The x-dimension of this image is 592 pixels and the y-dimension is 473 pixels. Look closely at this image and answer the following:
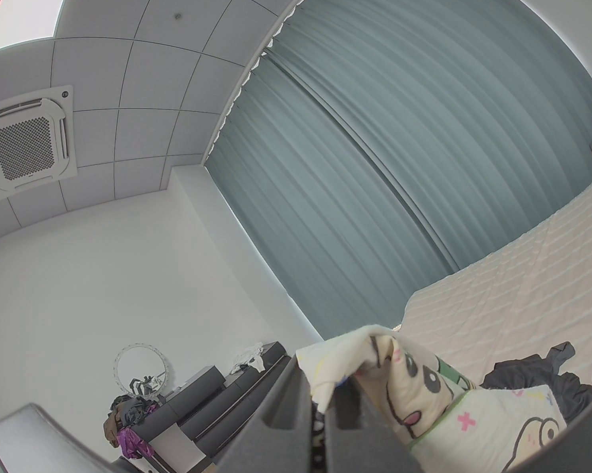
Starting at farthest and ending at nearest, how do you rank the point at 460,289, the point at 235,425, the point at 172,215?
the point at 172,215 > the point at 235,425 > the point at 460,289

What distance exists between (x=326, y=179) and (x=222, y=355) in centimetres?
196.6

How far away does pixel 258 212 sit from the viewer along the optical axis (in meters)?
2.242

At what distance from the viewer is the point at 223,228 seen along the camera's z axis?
7.489ft

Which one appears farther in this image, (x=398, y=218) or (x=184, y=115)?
(x=184, y=115)

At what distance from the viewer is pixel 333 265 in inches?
73.56

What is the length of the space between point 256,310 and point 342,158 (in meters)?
1.626

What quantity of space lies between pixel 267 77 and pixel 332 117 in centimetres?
85.2

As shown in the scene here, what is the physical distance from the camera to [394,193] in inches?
53.87

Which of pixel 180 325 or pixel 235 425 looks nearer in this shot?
pixel 235 425

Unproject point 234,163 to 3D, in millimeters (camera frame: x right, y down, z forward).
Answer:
(-713, -838, 2268)

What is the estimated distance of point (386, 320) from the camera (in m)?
1.695

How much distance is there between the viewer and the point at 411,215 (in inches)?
52.56

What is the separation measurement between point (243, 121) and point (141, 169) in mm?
1291

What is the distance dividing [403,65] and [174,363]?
9.975 feet

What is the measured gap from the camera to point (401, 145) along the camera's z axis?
4.077 ft

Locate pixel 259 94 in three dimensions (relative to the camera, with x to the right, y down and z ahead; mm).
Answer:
(-386, -1420, 1811)

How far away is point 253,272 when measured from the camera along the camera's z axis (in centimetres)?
221.0

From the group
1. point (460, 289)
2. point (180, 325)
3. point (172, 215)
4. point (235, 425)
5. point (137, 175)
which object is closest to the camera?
point (460, 289)

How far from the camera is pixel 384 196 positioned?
4.663 feet

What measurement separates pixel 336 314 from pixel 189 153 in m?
2.562

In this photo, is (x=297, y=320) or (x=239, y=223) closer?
(x=297, y=320)

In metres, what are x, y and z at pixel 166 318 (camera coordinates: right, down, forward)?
(-1.290, 0.799, 1.765)
